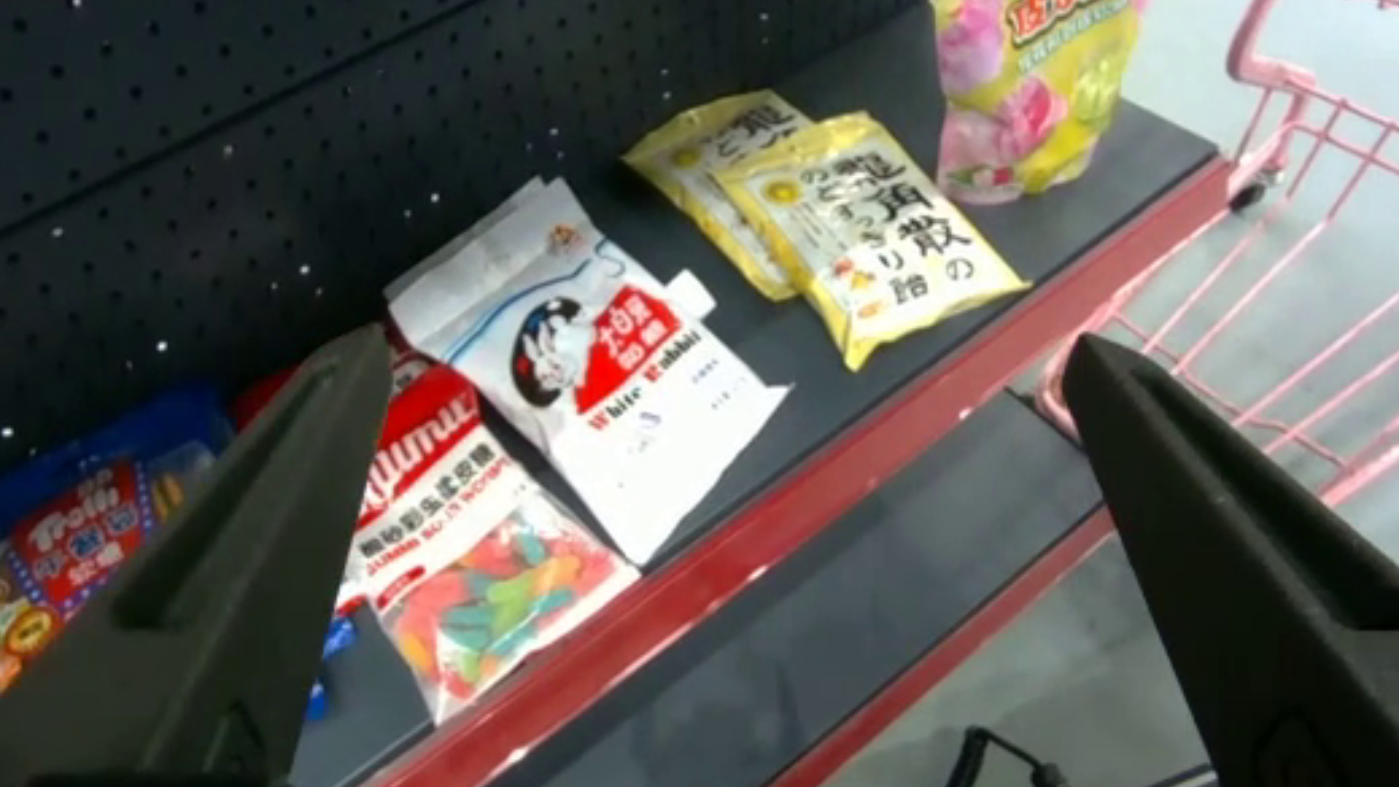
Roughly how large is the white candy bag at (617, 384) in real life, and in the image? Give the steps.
Actual size ≈ 22.2 cm
Endpoints: (467, 234), (715, 482)
Apparent size = √((715 - 467)² + (482 - 234)²) = 351 px
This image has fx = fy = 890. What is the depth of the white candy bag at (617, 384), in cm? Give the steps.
Depth = focal length · actual size / apparent size = 890 · 22.2 / 351 = 56.3 cm
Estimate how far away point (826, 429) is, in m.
0.52
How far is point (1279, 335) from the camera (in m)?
1.09
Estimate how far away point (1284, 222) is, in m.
1.19
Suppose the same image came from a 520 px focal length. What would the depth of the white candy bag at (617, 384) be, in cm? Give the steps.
Depth = focal length · actual size / apparent size = 520 · 22.2 / 351 = 32.9 cm
